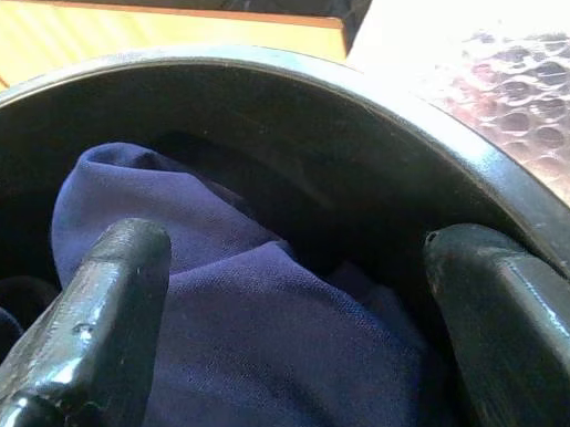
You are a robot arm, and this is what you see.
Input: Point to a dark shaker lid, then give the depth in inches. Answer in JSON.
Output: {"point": null, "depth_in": null}
Input: how far the spot at (436,235) from the spot at (355,414)
I need it in inches. No need to be exact. Answer in JSON.
Output: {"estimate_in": 2}
Input: The spot at (507,187) — depth (inches)? No need to be exact. Answer in JSON.
Output: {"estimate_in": 4}
Input: Is a purple cloth visible? Answer in JSON.
Output: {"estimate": true}
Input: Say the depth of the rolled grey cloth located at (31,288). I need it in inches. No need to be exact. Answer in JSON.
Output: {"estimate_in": null}
